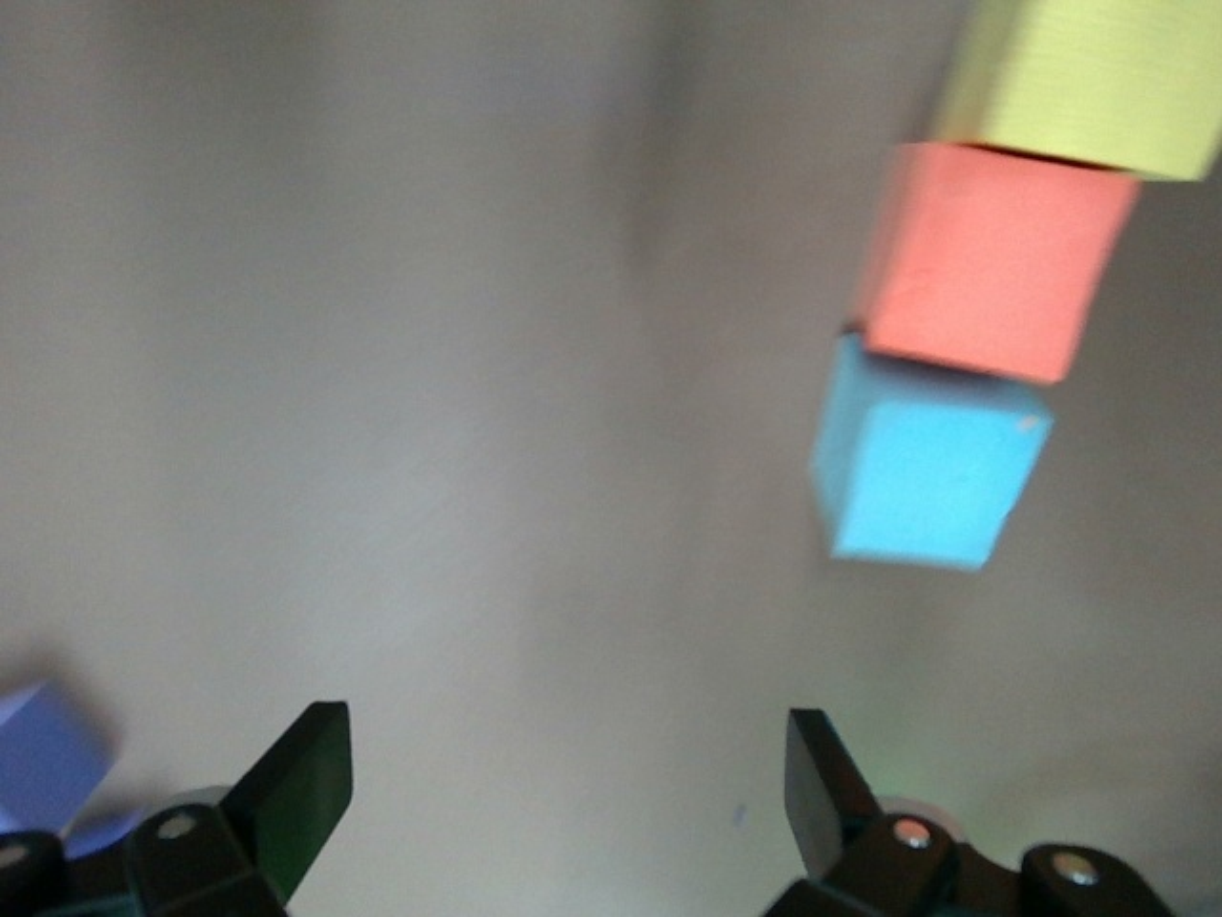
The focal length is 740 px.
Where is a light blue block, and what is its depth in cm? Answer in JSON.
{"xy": [927, 449], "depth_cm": 25.4}
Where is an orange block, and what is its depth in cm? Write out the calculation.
Location: (995, 239)
Opposite edges: (975, 369), (1015, 157)
Apparent span = √((1015 − 975)² + (369 − 157)²) = 216 px
True span ≈ 6.3 cm
Distance = focal length × true span / apparent span = 740 × 6.3 / 216 = 21.6 cm
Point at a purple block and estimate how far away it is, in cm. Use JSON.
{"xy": [52, 759], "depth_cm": 36.7}
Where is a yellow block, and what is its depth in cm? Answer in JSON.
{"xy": [1089, 81], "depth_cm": 19.9}
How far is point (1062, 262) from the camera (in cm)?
22.1
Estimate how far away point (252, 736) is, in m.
0.388
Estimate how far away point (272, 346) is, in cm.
29.9
